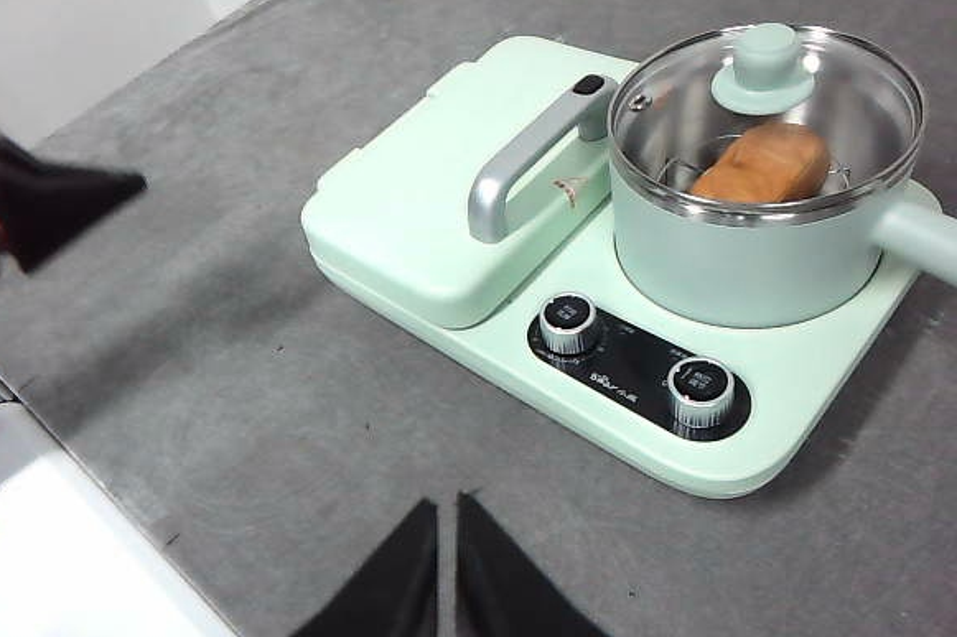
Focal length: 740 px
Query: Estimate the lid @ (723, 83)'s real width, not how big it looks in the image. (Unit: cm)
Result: 10.4
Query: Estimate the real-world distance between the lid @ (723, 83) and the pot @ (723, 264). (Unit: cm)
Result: 9.4
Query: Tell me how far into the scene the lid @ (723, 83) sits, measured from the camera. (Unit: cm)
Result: 38.7
